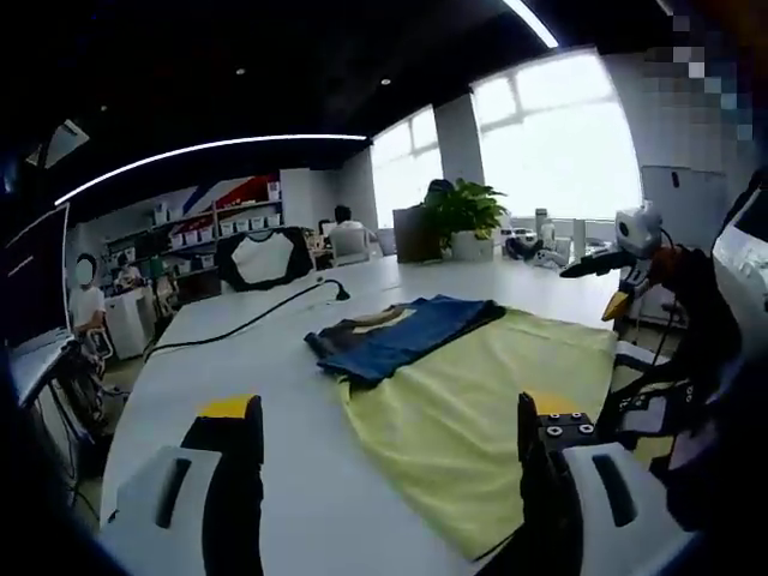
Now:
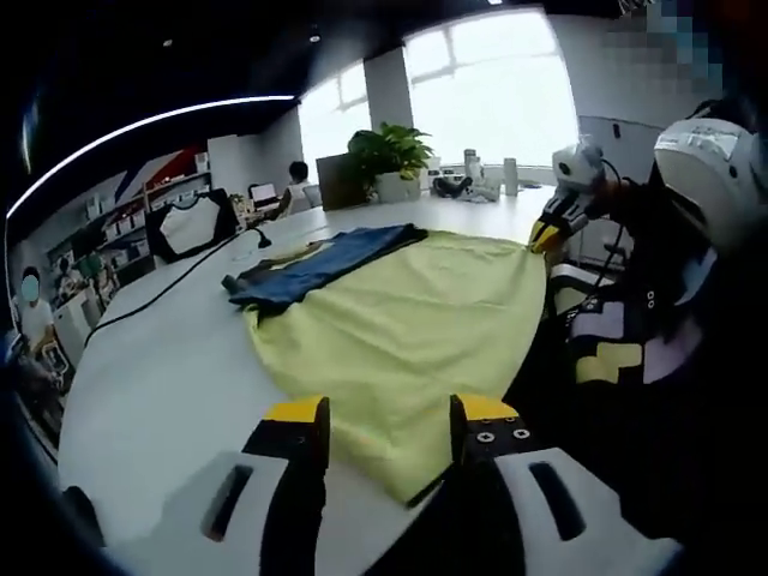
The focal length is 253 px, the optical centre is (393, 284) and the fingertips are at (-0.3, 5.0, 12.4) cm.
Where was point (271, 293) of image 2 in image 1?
[360, 364]
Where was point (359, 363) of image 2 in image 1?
[449, 451]
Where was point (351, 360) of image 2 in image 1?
[441, 448]
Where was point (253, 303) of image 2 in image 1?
[344, 374]
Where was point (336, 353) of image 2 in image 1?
[428, 440]
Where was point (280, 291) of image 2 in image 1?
[367, 362]
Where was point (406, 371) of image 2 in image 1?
[487, 462]
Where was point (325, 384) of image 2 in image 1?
[420, 469]
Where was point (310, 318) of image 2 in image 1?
[401, 399]
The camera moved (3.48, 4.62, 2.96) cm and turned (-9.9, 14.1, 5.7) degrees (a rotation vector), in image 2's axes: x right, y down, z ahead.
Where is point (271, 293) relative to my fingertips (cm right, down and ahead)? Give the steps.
In image 1: (360, 364)
Lens distortion: too large to triangulate
Depth ≈ 27.4 cm
Right of the camera ≈ -14.3 cm
Down from the camera ≈ 1.0 cm
Offset = (right, down, depth) - fingertips = (-14.3, 1.0, 27.4) - (-0.3, 5.0, 12.4) = (-14.0, -4.0, 15.0) cm
If I closed now, would that point be between the fingertips? no
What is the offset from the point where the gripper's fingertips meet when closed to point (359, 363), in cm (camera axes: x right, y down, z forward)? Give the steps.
In image 1: (449, 451)
Lens distortion: too large to triangulate
Depth ≈ 16.8 cm
Right of the camera ≈ -2.3 cm
Down from the camera ≈ 5.4 cm
Offset = (right, down, depth) - fingertips = (-2.3, 5.4, 16.8) - (-0.3, 5.0, 12.4) = (-2.0, 0.4, 4.4) cm
If I closed now, would that point be between the fingertips? no
